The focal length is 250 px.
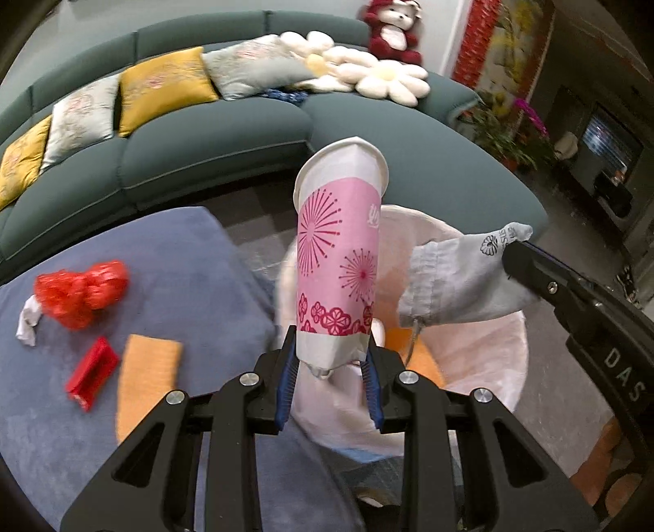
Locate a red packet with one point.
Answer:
[92,372]

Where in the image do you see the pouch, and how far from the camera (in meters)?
[457,282], 0.137 meters

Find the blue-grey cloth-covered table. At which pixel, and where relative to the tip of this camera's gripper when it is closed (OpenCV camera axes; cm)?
(143, 253), offset (-26.4, -5.1, 15.9)

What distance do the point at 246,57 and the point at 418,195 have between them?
0.948 meters

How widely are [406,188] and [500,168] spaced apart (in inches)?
22.56

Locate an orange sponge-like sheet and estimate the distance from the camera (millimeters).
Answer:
(143,376), 181 millimeters

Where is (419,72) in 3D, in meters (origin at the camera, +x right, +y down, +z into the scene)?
(0.514, -1.080, 1.036)

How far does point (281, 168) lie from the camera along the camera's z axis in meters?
0.905

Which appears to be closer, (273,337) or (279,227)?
(273,337)

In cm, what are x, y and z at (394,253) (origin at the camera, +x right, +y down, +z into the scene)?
(8.6, -1.5, 31.5)

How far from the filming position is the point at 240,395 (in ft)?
0.223

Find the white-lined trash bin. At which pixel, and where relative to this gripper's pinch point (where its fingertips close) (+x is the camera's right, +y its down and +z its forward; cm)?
[490, 368], offset (17.0, 7.3, 7.4)

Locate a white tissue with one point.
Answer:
[28, 323]

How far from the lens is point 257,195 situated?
1069mm

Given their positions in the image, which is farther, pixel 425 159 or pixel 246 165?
pixel 246 165

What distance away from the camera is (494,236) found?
4.72 inches

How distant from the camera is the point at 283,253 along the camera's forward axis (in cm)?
89.8

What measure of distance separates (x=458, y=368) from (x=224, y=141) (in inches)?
33.39

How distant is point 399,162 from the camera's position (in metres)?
0.624

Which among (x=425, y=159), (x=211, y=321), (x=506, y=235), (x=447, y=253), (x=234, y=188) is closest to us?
(x=506, y=235)

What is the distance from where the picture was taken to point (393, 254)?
1.039ft

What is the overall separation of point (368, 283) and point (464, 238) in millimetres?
95

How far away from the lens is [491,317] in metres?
0.123
